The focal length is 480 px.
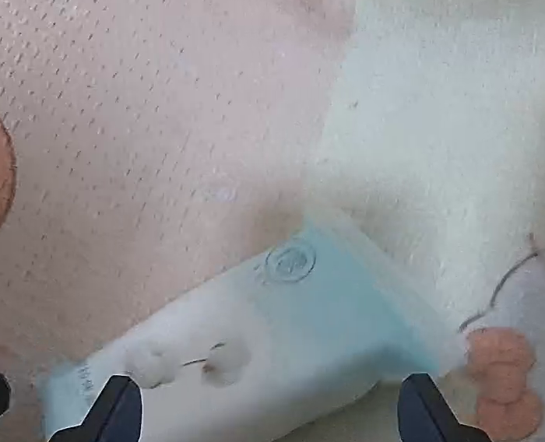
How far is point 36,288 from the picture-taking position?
0.796 feet

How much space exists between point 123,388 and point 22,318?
171 millimetres

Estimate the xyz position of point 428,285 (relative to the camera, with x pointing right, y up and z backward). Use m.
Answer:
(0.074, -0.030, -0.217)

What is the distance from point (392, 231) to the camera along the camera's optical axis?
241 mm

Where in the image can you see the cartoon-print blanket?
(30, 1)

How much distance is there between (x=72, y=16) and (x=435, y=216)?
0.226 metres

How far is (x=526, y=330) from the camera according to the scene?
18.4 cm

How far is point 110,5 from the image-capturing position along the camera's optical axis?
0.238m

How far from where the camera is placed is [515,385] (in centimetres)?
17.4

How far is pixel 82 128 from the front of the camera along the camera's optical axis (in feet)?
0.870

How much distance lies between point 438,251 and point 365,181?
6.1cm

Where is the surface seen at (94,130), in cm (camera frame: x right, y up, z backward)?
(-10.5, 5.5, -26.7)

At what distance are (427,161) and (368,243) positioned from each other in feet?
0.189

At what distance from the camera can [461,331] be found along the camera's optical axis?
199 millimetres

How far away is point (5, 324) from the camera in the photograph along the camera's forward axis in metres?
0.230
